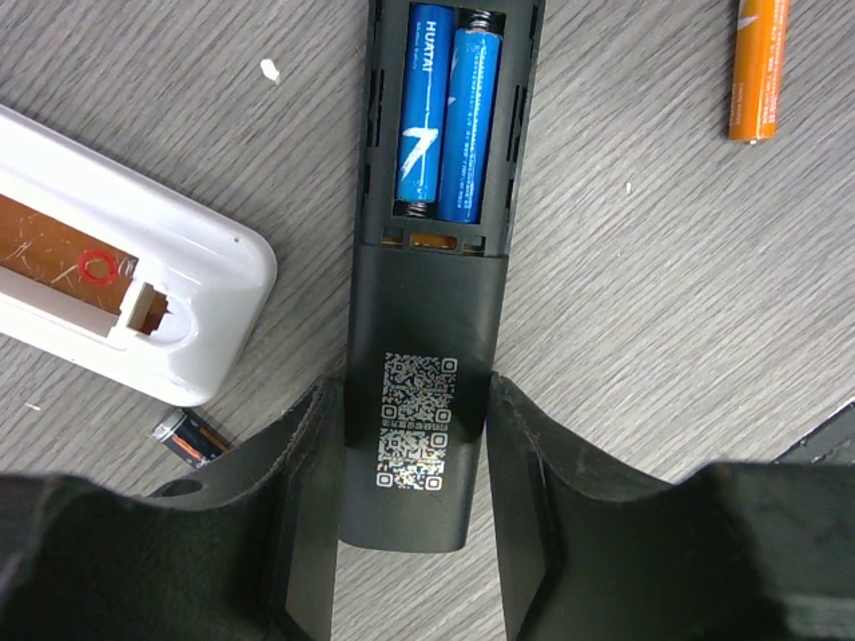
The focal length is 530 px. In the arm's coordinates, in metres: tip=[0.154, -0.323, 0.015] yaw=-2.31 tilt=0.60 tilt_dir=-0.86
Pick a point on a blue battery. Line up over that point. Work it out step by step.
Blue battery: at (432, 23)
Where the gripper would land: (417, 387)
Error right in the image ≈ 0.003 m
Error up in the image ≈ 0.090 m
Image right, in the arm's axes = (cos(yaw), sin(yaw)) = (cos(-2.31), sin(-2.31)) = (-0.674, -0.739)
Image up, in the arm's axes = (-sin(yaw), cos(yaw)) = (0.739, -0.674)
Move = error right × image right + error up × image up = 0.003 × (-0.674, -0.739) + 0.090 × (0.739, -0.674) = (0.064, -0.063) m
Goal = tip + move = (0.154, -0.323) + (0.064, -0.063) = (0.218, -0.386) m
Distance to move = √(0.064² + (-0.063)²) = 0.090 m
Lined up already (within 0.02 m)? 0.090 ≥ 0.02, so no
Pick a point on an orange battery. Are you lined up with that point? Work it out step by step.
Orange battery: at (762, 23)
Where the gripper would land: (417, 387)
Error right in the image ≈ 0.082 m
Error up in the image ≈ 0.094 m
Image right, in the arm's axes = (cos(yaw), sin(yaw)) = (cos(-2.31), sin(-2.31)) = (-0.674, -0.739)
Image up, in the arm's axes = (-sin(yaw), cos(yaw)) = (0.739, -0.674)
Move = error right × image right + error up × image up = 0.082 × (-0.674, -0.739) + 0.094 × (0.739, -0.674) = (0.014, -0.124) m
Goal = tip + move = (0.154, -0.323) + (0.014, -0.124) = (0.168, -0.447) m
Distance to move = √(0.014² + (-0.124)²) = 0.125 m
Lined up (within 0.02 m)? 0.125 ≥ 0.02, so no
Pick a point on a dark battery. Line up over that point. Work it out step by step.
Dark battery: at (182, 430)
Where the gripper would land: (417, 387)
Error right in the image ≈ -0.066 m
Error up in the image ≈ -0.010 m
Image right, in the arm's axes = (cos(yaw), sin(yaw)) = (cos(-2.31), sin(-2.31)) = (-0.674, -0.739)
Image up, in the arm's axes = (-sin(yaw), cos(yaw)) = (0.739, -0.674)
Move = error right × image right + error up × image up = -0.066 × (-0.674, -0.739) + (-0.010) × (0.739, -0.674) = (0.037, 0.056) m
Goal = tip + move = (0.154, -0.323) + (0.037, 0.056) = (0.191, -0.267) m
Distance to move = √(0.037² + 0.056²) = 0.067 m
Lined up already (within 0.02 m)? 0.067 ≥ 0.02, so no
